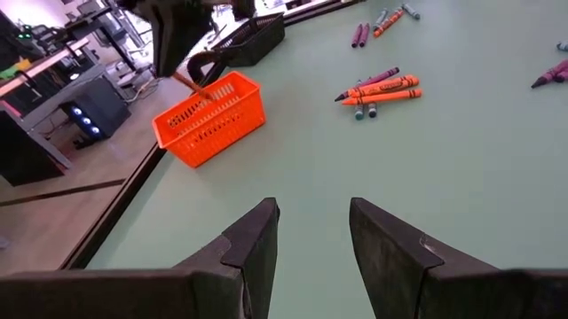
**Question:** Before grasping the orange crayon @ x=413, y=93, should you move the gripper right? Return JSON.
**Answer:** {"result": true}

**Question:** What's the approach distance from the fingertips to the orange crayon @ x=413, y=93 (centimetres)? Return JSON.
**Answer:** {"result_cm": 25.3}

